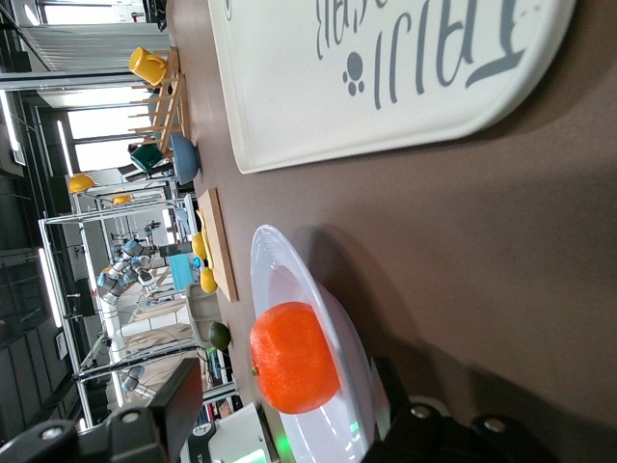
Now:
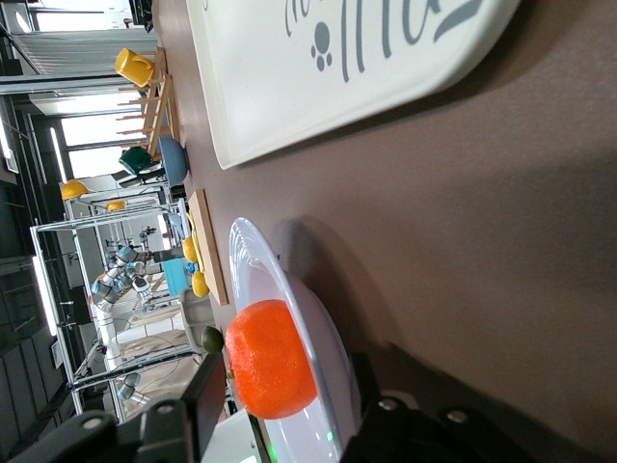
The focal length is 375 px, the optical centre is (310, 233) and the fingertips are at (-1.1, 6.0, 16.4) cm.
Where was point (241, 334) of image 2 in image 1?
[266, 334]
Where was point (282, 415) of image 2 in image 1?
[304, 410]
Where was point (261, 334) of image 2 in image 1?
[286, 334]
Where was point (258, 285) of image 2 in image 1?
[279, 288]
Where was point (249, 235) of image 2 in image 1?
[275, 242]
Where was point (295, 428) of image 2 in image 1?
[311, 424]
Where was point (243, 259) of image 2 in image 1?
[266, 264]
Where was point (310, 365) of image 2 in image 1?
[336, 365]
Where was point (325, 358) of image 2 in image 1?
[351, 359]
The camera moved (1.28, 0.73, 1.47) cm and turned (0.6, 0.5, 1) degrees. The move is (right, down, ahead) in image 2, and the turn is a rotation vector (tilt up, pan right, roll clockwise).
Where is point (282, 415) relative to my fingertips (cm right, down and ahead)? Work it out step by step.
In image 1: (304, 410)
Lens distortion: small
With the camera's turn undone = (304, 410) rotated by (-0.6, -0.5, -1) degrees = (304, 415)
Parallax in x = 304 − 282 = 22 px
Pixels from centre = 304 − 310 = -6 px
Depth = (focal length × move right − pixels from centre × move ahead) / parallax = (375 × 1.28 − (-6) × 1.47) / 22 = (480 − (-8.82)) / 22 = 488.82 / 22 = 22.2 cm
Right of the camera = (x − centre x) × depth / focal length = (282 − 310) × 22.2 / 375 = -1.7 cm
Down from the camera = (y − centre y) × depth / focal length = (415 − 233) × 22.2 / 375 = 10.8 cm
Offset = (right, down, depth) − fingertips = (-1.7, 10.8, 22.2) − (-1.1, 6.0, 16.4) = (-0.6, 4.8, 5.8) cm
Between the fingers? no
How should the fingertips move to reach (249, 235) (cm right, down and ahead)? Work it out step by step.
In image 1: (275, 242)
Lens distortion: small
With the camera's turn undone = (275, 242) rotated by (-0.6, -0.5, -1) degrees = (272, 247)
Parallax in x = 272 − 249 = 23 px
Pixels from centre = 272 − 310 = -38 px
Depth = (focal length × move right − pixels from centre × move ahead) / parallax = (375 × 1.28 − (-38) × 1.47) / 23 = (480 − (-55.86)) / 23 = 535.86 / 23 = 23.3 cm
Right of the camera = (x − centre x) × depth / focal length = (249 − 310) × 23.3 / 375 = -3.8 cm
Down from the camera = (y − centre y) × depth / focal length = (235 − 233) × 23.3 / 375 = 0.1 cm
Offset = (right, down, depth) − fingertips = (-3.8, 0.1, 23.3) − (-1.1, 6.0, 16.4) = (-2.7, -5.9, 6.9) cm
Between the fingers? no
